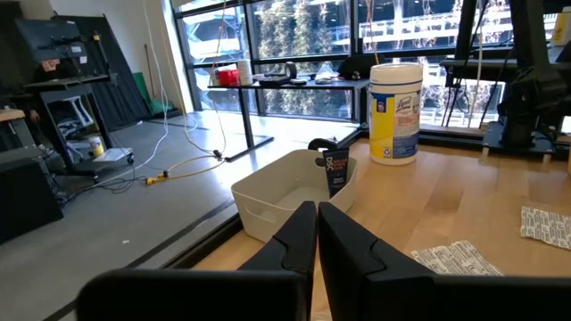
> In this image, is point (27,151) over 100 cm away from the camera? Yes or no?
yes
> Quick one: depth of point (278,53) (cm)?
379 cm
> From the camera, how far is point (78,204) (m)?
2.44 m
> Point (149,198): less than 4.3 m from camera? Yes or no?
yes
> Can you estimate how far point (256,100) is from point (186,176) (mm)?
1926 mm
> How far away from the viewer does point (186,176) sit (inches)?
108 in
